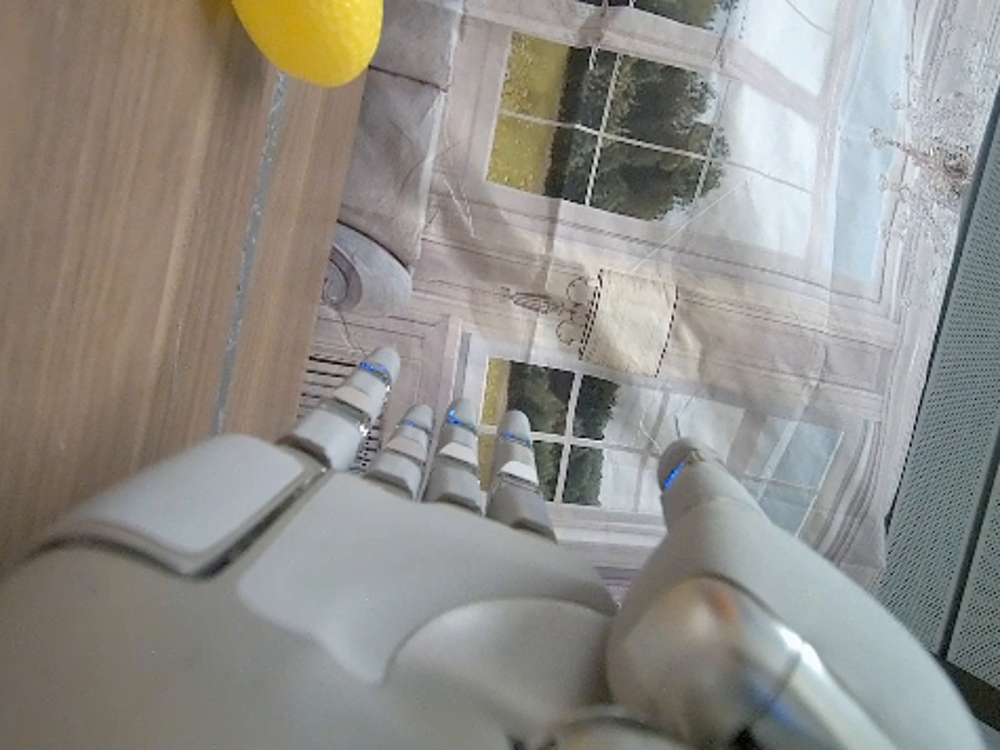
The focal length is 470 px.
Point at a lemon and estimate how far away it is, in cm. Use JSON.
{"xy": [314, 34], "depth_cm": 17.5}
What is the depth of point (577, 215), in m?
0.548
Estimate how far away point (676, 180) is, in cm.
54.5
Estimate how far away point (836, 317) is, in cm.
59.9
